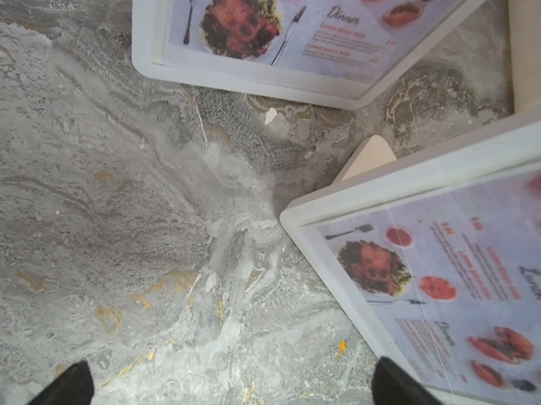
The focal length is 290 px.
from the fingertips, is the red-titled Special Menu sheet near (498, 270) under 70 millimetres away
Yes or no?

No

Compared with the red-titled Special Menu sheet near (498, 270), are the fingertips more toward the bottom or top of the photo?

Bottom

